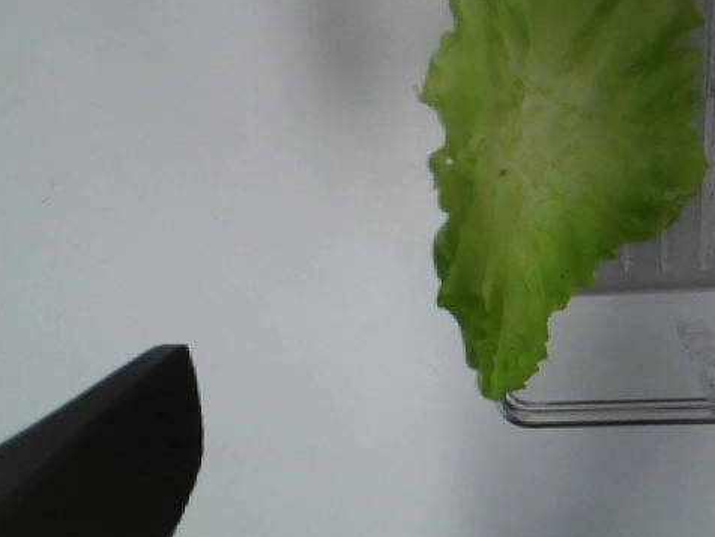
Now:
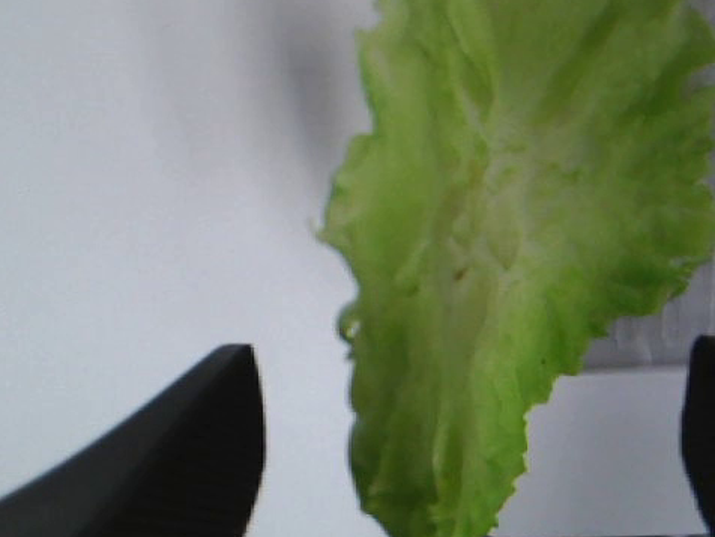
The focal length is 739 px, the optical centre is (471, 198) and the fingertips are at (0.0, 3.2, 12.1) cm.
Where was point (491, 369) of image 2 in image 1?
[523, 263]
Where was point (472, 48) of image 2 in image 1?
[515, 5]
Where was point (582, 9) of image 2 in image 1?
out of view
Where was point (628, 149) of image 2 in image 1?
[631, 99]
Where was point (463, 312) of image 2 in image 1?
[504, 202]
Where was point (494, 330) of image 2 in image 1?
[526, 231]
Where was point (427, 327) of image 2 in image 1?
[483, 189]
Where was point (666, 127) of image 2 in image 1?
[661, 81]
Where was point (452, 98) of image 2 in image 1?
[501, 38]
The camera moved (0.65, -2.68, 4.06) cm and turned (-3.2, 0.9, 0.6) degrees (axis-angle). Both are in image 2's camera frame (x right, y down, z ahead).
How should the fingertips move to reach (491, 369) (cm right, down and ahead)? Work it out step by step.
In image 1: (523, 263)
Lens distortion: small
Corrected for the turn = (523, 263) rotated by (3.2, -0.9, -0.6) degrees = (512, 221)
Parallax in y = 221 - 369 = -148 px
Pixels from centre = 221 - 198 = 23 px
Depth = (focal length · move down - pixels from centre · move ahead) / parallax = (739 · (-2.68) - 23 · 4.06) / (-148) = (-1980.52 - 93.38) / (-148) = -2073.9 / (-148) = 14.0 cm
Right of the camera = (x - centre x) · depth / focal length = (491 - 471) · 14.0 / 739 = 0.4 cm
Down from the camera = (y - centre y) · depth / focal length = (369 - 198) · 14.0 / 739 = 3.2 cm
From the fingertips = (right, down, depth) - fingertips = (0.4, 3.2, 14.0) - (0.0, 3.2, 12.1) = (0.4, 0.0, 1.9) cm
Between the fingers? no
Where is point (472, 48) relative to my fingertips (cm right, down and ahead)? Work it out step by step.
In image 1: (515, 5)
Lens distortion: small
Corrected for the turn = (515, 5) rotated by (3.2, -0.9, -0.6) degrees = (502, -40)
Parallax in y = -40 - 48 = -88 px
Pixels from centre = -40 - 198 = -238 px
Depth = (focal length · move down - pixels from centre · move ahead) / parallax = (739 · (-2.68) - (-238) · 4.06) / (-88) = (-1980.52 - (-966.28)) / (-88) = -1014.24 / (-88) = 11.5 cm
Right of the camera = (x - centre x) · depth / focal length = (472 - 471) · 11.5 / 739 = 0.0 cm
Down from the camera = (y - centre y) · depth / focal length = (48 - 198) · 11.5 / 739 = -2.3 cm
From the fingertips = (right, down, depth) - fingertips = (0.0, -2.3, 11.5) - (0.0, 3.2, 12.1) = (0.0, -5.5, -0.6) cm
Between the fingers? no
